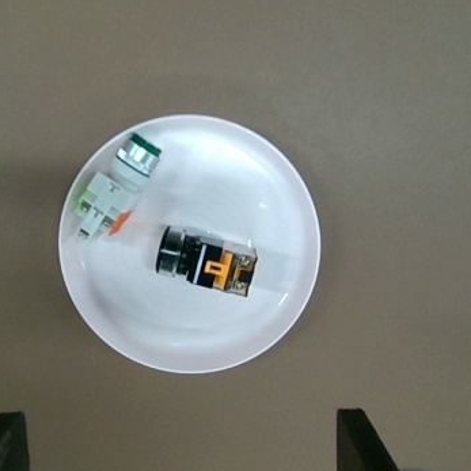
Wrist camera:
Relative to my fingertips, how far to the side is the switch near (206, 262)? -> Right: 6 millimeters
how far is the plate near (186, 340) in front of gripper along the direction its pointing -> 226 millimeters
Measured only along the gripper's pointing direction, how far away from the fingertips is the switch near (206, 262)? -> 190 millimeters
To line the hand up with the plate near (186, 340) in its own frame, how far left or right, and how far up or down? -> Left: 9 millimeters, then down: 50 millimeters
